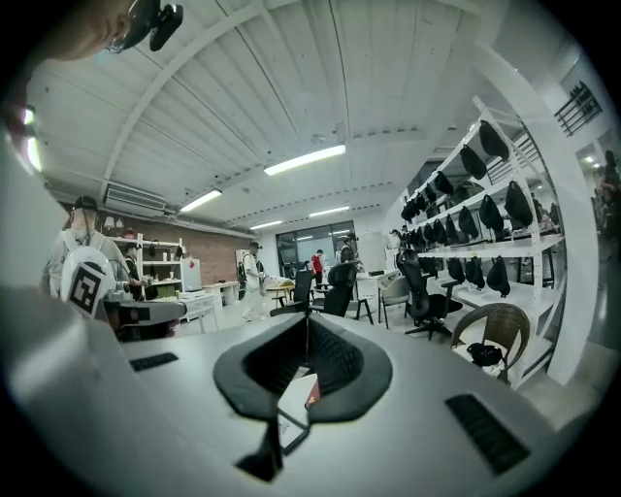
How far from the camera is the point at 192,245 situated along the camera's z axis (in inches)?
144.16

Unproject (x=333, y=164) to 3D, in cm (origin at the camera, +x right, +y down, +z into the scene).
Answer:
(44.1, -150.1, 257.5)

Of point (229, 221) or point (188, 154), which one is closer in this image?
point (188, 154)

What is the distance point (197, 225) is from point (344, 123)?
14.356 feet

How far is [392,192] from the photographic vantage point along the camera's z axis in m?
3.72

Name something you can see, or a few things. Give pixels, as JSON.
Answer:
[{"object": "book", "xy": [312, 390]}]

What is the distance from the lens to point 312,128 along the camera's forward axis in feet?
5.54

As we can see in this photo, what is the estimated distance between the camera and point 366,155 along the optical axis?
2.34 meters

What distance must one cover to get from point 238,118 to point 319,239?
147.82 inches

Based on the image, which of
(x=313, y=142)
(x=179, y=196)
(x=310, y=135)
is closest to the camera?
(x=313, y=142)

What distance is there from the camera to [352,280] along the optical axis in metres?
1.04

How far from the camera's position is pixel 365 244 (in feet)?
14.99

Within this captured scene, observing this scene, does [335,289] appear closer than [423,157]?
Yes

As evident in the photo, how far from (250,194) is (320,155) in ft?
7.07

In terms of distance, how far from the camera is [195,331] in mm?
2198

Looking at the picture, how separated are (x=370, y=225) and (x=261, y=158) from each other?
3.74 m

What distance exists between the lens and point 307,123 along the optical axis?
62.79 inches

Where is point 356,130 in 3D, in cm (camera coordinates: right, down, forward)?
(67.2, -163.1, 175.5)
